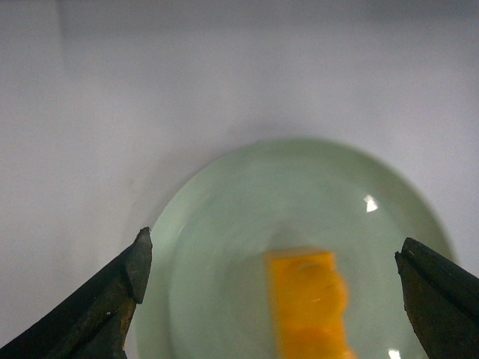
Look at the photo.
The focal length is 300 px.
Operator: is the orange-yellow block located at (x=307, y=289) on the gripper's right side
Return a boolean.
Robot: True
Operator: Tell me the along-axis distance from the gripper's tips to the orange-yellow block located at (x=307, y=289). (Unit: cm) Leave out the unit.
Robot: 2.0
